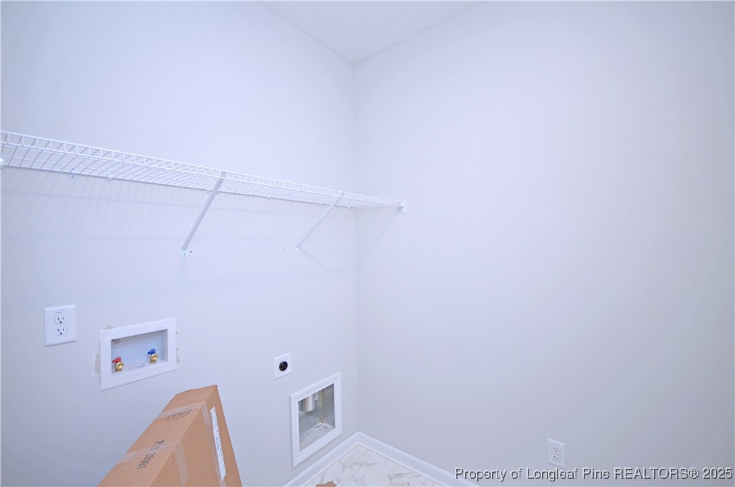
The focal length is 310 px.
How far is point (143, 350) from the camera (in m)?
1.186
